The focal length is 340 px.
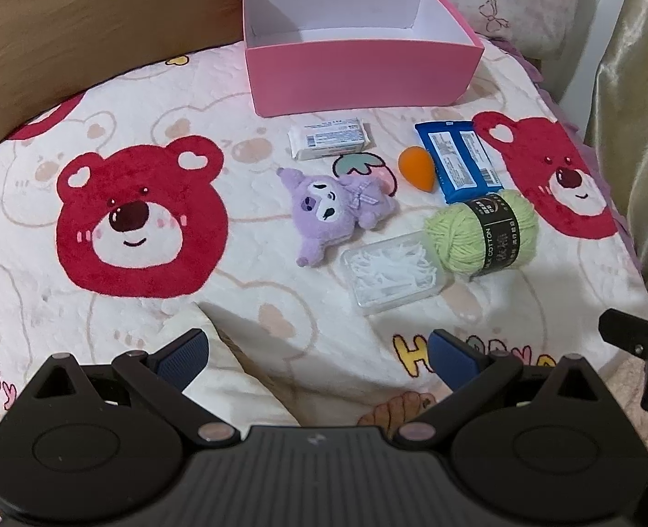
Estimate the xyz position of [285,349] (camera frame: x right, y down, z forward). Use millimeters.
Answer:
(-35, 77, 301)

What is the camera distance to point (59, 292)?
0.304 meters

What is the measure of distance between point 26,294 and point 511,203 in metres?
0.551

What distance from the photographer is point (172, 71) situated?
0.422 meters

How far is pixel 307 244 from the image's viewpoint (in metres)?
0.317

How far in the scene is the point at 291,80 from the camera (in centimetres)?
34.5

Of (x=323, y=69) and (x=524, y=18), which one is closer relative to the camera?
(x=323, y=69)

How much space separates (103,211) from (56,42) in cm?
30.6

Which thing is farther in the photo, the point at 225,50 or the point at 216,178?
the point at 225,50

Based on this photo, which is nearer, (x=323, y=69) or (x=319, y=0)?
(x=323, y=69)

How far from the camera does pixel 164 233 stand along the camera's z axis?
34.0 cm

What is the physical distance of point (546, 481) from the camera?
1.62 inches

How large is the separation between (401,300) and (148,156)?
1.124ft

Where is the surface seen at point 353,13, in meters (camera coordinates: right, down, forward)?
(0.050, -0.400, 0.443)

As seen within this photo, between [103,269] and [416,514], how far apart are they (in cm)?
37.9

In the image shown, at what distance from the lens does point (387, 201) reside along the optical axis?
0.341 meters

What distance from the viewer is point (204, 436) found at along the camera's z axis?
0.060 metres

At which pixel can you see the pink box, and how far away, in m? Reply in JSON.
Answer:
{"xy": [364, 77], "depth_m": 0.355}
